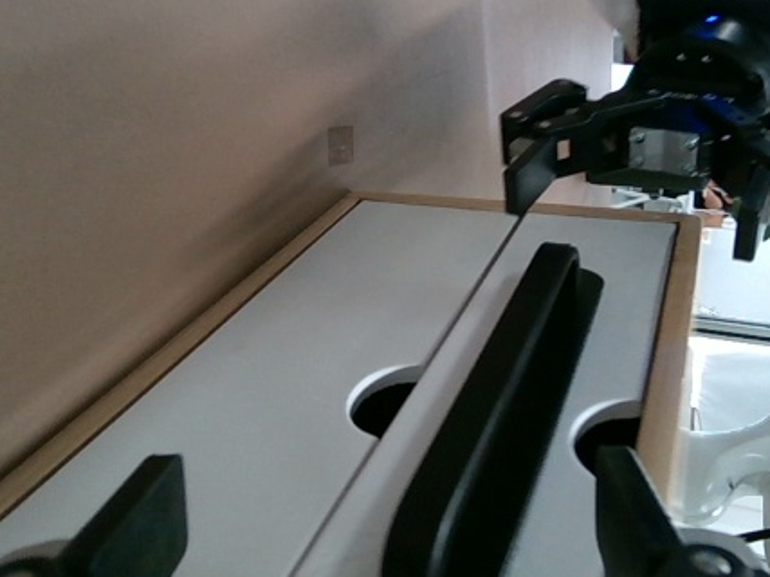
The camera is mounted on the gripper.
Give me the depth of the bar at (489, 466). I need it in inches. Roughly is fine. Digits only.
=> 8
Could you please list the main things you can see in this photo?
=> I can see a black bar, a white surface with round holes and a wooden edge, a plain wall, and black robot gripper parts.
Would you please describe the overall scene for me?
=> A long black bar lies on a white panelled surface framed with light wood, beside a plain wall. Black gripper fingers show at the bottom of the view, and another black robot gripper reaches in from the upper right. A brighter area with white objects is visible in the background on the right.
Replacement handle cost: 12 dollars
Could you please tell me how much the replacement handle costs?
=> The replacement handle costs 12 dollars.
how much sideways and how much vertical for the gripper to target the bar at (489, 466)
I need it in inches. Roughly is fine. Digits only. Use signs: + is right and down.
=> (1, 1)
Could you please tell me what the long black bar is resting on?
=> On the white surface.
